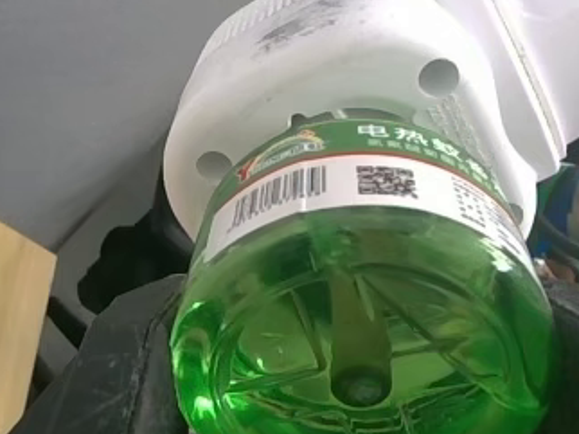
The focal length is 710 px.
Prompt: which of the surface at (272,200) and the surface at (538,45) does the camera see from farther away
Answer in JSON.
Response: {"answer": "surface at (538,45)"}

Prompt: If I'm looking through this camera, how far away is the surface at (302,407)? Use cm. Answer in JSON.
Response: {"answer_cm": 8.4}

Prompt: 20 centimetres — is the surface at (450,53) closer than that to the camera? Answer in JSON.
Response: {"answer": true}

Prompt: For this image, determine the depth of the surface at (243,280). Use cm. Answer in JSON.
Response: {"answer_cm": 7.6}

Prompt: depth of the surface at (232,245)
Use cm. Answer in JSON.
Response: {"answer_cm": 7.6}

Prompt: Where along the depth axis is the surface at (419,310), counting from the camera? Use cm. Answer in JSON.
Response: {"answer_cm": 7.7}

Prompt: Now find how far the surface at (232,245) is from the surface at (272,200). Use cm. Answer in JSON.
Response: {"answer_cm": 0.7}

